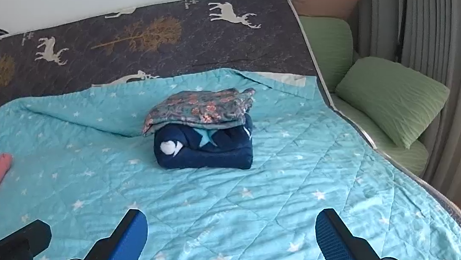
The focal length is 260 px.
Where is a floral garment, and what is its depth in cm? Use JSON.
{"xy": [198, 109], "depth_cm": 52.1}
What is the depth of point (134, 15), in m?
1.144
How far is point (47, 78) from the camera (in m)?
0.992
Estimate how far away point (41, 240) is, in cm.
12.7
